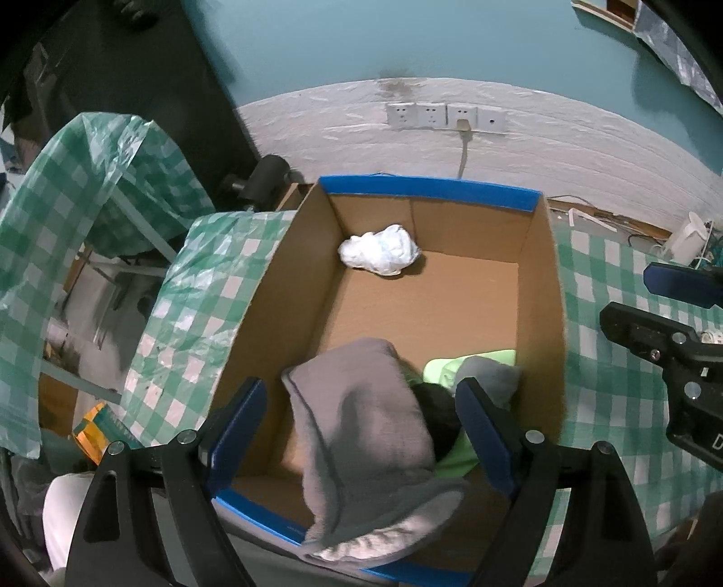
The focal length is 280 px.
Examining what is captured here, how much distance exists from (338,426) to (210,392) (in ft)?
0.777

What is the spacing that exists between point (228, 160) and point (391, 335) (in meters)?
0.833

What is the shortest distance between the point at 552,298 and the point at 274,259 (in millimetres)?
225

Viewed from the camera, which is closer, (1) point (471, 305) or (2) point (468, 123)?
(1) point (471, 305)

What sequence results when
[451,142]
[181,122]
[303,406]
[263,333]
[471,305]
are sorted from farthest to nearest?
[451,142], [181,122], [471,305], [263,333], [303,406]

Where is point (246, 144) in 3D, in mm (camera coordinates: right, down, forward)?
(-399, -567, 808)

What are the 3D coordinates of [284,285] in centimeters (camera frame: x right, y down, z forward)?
(-6.9, -1.7, 24.7)

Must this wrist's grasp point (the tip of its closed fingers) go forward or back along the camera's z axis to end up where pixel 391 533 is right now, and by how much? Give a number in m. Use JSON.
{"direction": "back", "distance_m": 0.045}

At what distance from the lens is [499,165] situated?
0.707 metres

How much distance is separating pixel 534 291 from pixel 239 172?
0.945 metres

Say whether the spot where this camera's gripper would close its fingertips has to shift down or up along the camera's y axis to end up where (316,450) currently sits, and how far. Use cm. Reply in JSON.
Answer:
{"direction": "down", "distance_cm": 5.6}

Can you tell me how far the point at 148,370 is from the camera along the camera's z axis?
0.332 m

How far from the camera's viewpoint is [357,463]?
0.132 m

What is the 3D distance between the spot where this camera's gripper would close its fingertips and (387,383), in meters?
0.066

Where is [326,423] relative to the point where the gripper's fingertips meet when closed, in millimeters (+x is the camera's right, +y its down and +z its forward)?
(-21, 46, 44)

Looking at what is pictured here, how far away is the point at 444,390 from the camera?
224mm

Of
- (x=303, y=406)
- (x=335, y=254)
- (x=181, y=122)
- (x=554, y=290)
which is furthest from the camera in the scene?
(x=181, y=122)

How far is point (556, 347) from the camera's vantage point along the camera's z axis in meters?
0.146

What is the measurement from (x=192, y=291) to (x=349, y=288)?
262 mm

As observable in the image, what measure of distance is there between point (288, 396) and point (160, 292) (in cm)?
31.8

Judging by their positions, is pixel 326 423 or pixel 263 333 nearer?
pixel 326 423

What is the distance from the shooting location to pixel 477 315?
27.6 centimetres

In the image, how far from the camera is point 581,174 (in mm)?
602

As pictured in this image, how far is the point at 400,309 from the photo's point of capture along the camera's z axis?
301 millimetres

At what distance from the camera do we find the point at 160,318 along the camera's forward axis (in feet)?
1.216

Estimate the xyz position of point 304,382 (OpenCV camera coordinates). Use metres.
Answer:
(-0.048, 0.069, 0.235)

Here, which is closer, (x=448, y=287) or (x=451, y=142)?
(x=448, y=287)
